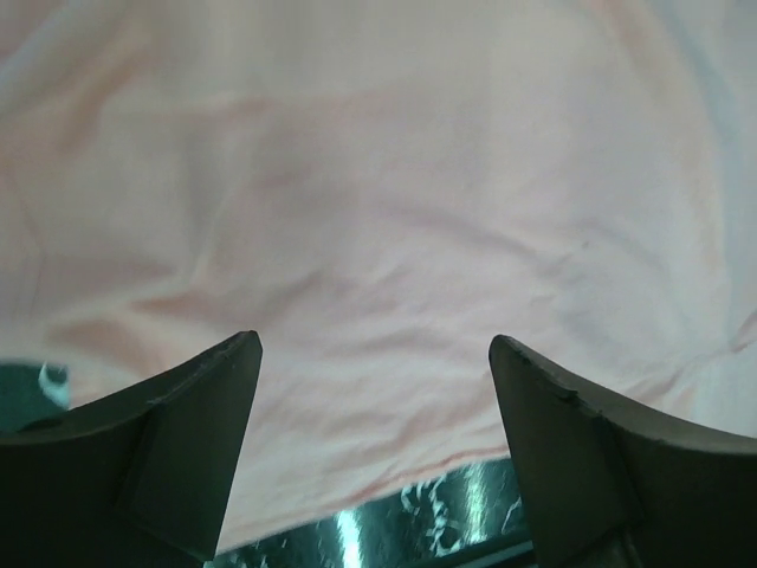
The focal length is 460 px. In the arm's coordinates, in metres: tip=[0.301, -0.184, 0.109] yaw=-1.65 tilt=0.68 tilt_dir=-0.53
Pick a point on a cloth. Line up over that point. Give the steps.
Cloth: pixel (382, 186)
Spot straight below the gripper: (314, 279)
Error right in the picture ≈ 0.035 m
Error up in the picture ≈ 0.046 m
Picture right, in the arm's axes = (cos(yaw), sin(yaw)) = (cos(-1.65), sin(-1.65)) = (-0.079, -0.997)
Picture up, in the arm's axes = (-sin(yaw), cos(yaw)) = (0.997, -0.079)
Move = error right * picture right + error up * picture up = 0.035 * (-0.079, -0.997) + 0.046 * (0.997, -0.079) = (0.043, -0.039) m
New position = tip + move = (0.301, -0.184) + (0.043, -0.039) = (0.344, -0.223) m
Distance to move = sqrt(0.043^2 + (-0.039)^2) = 0.058 m
Already lined up (within 0.02 m)? 0.058 >= 0.02, so no
